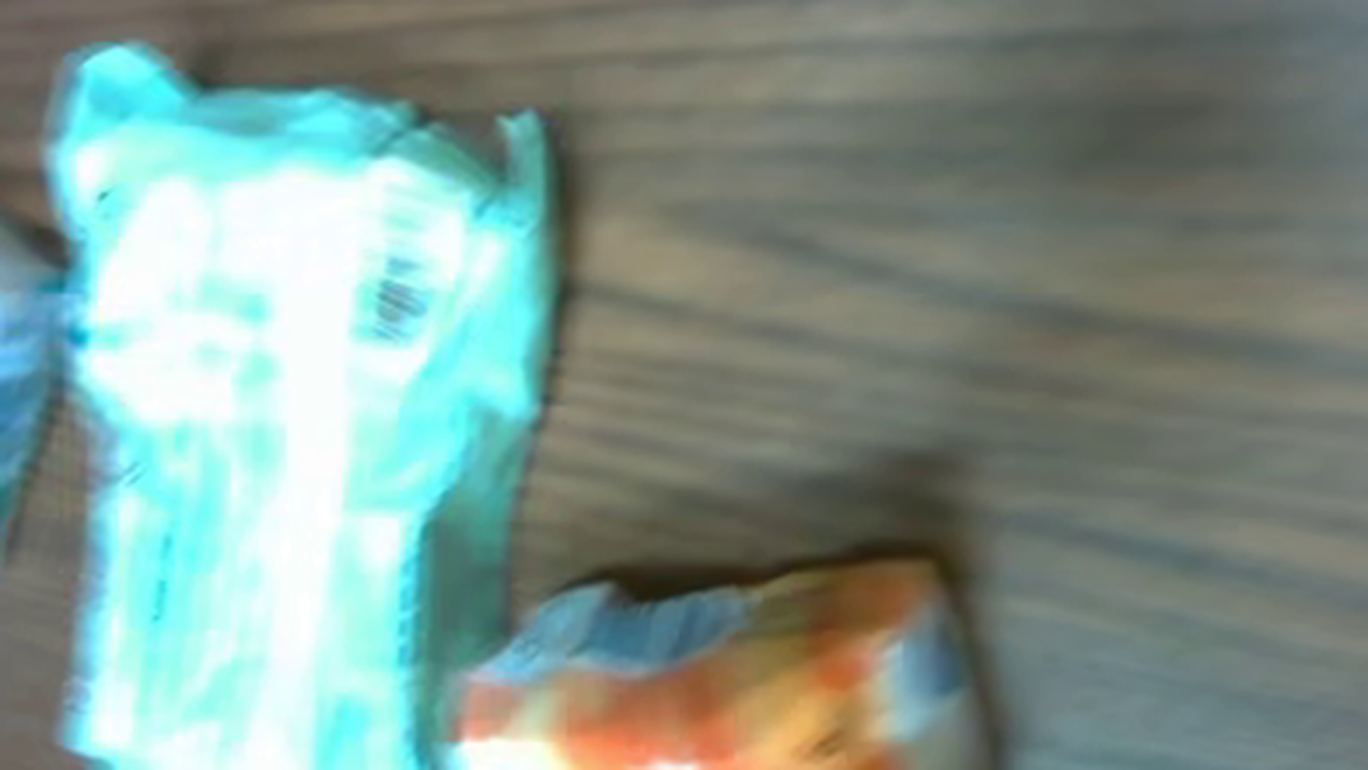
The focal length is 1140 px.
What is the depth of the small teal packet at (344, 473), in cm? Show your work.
Real size ≈ 6.3 cm
Edge pixels: (100, 442), (517, 495)
Size in pixels = √((517 - 100)² + (495 - 442)²) = 420 px
Distance = focal length × real size / size in pixels = 1140 × 6.3 / 420 = 17.1 cm
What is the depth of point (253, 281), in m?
0.162
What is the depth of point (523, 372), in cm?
16.9
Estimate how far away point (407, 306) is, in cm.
15.7
